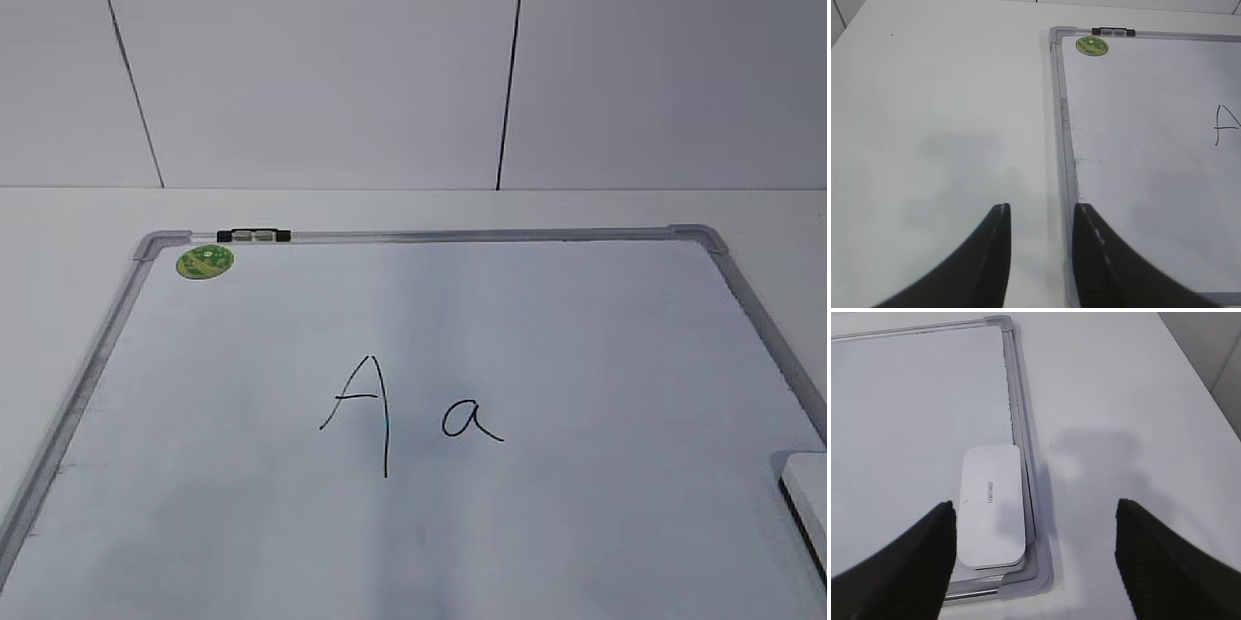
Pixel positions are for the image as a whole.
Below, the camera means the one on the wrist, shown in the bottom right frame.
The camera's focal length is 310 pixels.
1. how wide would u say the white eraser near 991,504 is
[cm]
About 6.1 cm across.
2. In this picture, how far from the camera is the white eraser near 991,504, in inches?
Around 11.7 in.
